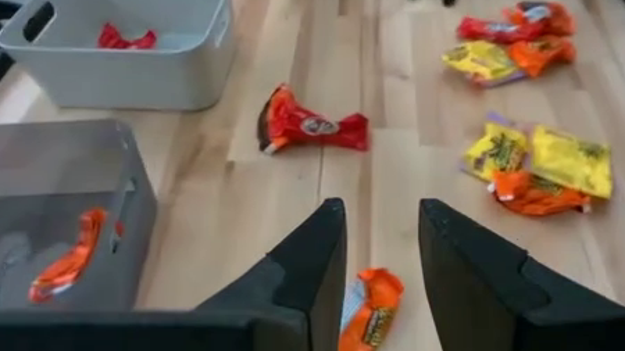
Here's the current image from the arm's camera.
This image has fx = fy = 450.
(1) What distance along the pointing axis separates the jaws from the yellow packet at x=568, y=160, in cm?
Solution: 26.4cm
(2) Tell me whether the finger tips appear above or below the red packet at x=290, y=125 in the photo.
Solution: below
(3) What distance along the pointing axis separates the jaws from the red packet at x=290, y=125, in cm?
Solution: 28.7cm
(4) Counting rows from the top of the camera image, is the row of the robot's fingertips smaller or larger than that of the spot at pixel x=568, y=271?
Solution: smaller
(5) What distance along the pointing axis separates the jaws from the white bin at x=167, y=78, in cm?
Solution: 30.5cm
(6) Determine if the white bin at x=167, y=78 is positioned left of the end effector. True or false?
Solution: true
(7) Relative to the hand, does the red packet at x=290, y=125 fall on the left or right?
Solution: left
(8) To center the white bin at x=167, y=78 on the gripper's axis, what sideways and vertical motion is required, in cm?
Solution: left 17.1cm; down 3.2cm
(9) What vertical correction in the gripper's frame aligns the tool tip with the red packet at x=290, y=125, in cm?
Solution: down 7.1cm
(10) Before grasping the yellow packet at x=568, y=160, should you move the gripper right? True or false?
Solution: true
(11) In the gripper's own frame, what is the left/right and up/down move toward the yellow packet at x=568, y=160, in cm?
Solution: right 18.5cm; down 9.5cm
